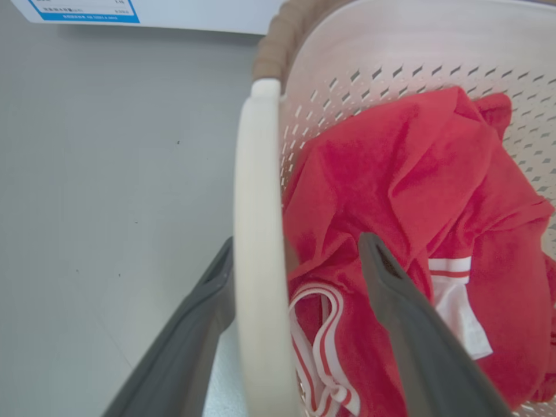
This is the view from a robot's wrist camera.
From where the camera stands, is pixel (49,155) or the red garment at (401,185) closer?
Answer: the red garment at (401,185)
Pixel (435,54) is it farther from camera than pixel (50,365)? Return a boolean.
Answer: false
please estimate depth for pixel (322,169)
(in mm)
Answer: 151mm
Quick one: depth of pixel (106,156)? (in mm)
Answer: 226mm
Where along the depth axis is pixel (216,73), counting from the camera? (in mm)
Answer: 240mm
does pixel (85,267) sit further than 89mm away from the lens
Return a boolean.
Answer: true
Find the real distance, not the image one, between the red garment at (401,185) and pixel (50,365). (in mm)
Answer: 255mm
